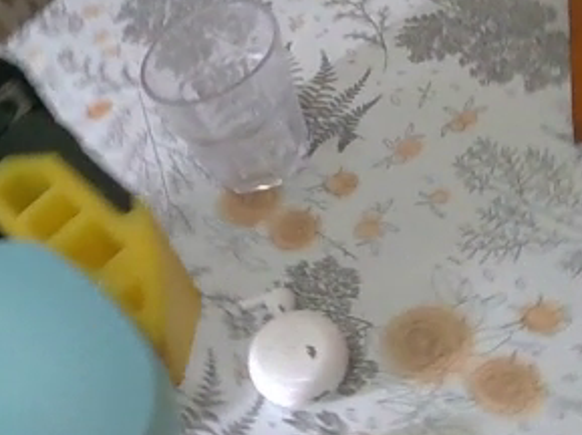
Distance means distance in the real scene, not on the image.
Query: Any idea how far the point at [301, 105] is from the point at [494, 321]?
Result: about 0.201 metres
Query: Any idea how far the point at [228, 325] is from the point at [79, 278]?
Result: about 0.295 metres
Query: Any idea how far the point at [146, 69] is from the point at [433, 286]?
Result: about 0.199 metres
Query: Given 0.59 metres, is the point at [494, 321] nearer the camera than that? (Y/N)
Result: Y
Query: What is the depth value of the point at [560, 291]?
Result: about 0.387 metres
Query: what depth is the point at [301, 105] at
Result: about 0.520 metres
